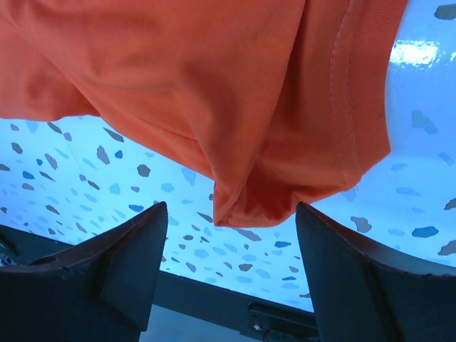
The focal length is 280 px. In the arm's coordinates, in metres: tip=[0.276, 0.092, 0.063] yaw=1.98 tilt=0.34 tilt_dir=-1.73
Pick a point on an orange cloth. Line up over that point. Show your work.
Orange cloth: pixel (258, 92)
Where the gripper would land: (236, 196)
Error right in the picture: about 0.005 m
Error up in the picture: about 0.052 m
Picture right, in the arm's axes = (cos(yaw), sin(yaw)) = (cos(1.98), sin(1.98)) = (-0.398, 0.917)
Picture up, in the arm's axes = (-sin(yaw), cos(yaw)) = (-0.917, -0.398)
Move = error right * picture right + error up * picture up = 0.005 * (-0.398, 0.917) + 0.052 * (-0.917, -0.398) = (-0.050, -0.016) m
New position = tip + move = (0.276, 0.092) + (-0.050, -0.016) = (0.226, 0.076) m
Distance to move = sqrt((-0.050)^2 + (-0.016)^2) = 0.052 m
Already lined up (within 0.02 m)? 0.052 >= 0.02, so no
